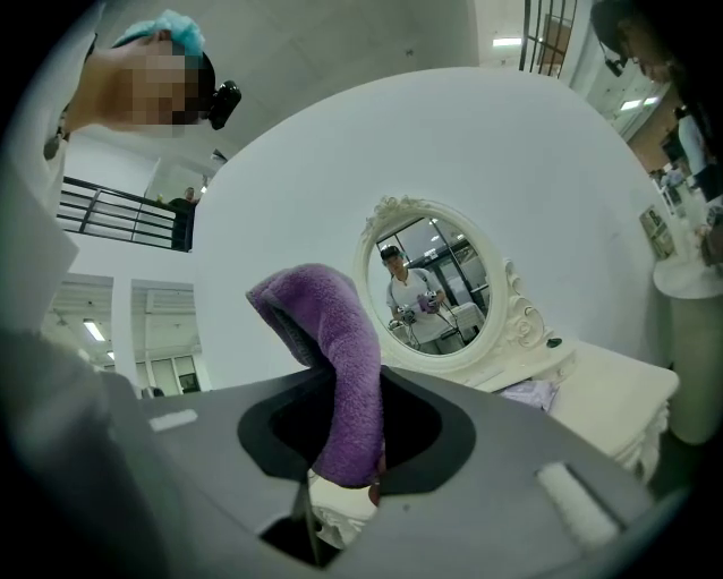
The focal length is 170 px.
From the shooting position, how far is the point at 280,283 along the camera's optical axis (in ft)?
0.345

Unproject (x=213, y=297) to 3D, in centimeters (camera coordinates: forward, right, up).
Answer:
(131.1, -138.5, -8.1)

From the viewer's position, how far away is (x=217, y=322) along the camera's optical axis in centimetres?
127.5

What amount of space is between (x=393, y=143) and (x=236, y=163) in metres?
1.827

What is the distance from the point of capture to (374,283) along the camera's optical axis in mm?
719

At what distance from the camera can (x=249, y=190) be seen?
44.76 inches

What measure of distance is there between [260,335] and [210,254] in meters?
1.167

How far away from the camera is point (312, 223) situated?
0.824 metres

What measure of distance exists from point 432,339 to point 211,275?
190.2 cm

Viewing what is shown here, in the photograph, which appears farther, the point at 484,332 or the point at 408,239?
the point at 408,239

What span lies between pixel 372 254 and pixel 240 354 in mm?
1217

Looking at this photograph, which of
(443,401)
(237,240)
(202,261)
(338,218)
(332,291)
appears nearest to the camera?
(443,401)

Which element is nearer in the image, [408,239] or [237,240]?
[408,239]

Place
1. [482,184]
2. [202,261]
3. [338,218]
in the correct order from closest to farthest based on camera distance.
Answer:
[482,184] → [338,218] → [202,261]

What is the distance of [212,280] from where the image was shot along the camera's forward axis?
132.8cm

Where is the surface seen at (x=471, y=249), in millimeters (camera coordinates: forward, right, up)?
(575, 419, 149)

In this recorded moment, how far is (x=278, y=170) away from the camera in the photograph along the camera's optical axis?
3.294 ft

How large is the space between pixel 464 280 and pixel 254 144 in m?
2.188

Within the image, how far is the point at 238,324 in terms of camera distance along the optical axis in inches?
43.63

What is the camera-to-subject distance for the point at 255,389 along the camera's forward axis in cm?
6.2

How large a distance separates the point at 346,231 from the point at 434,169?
0.471m

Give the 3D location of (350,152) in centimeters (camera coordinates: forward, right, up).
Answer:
(76.4, -5.7, 73.1)
